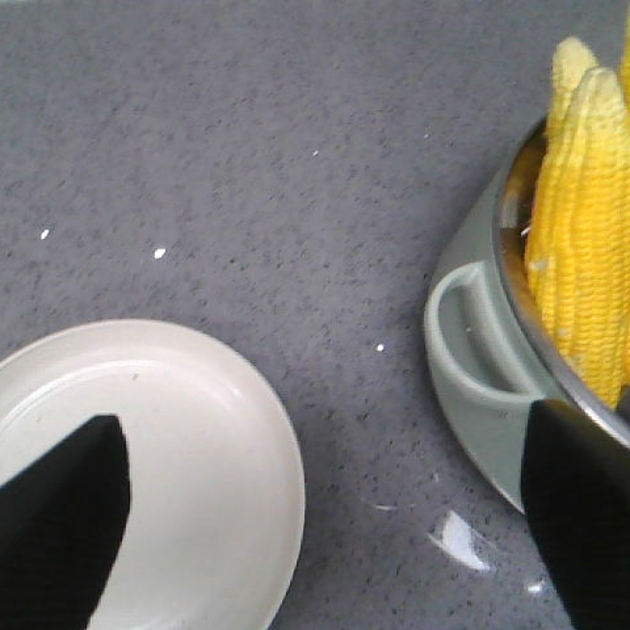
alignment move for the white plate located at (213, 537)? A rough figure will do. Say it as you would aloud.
Left: six centimetres, down: eighteen centimetres.
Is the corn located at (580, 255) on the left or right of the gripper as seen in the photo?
Right.
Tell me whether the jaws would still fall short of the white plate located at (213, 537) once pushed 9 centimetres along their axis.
Yep.
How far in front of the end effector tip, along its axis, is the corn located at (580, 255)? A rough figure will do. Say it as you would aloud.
Seventeen centimetres.
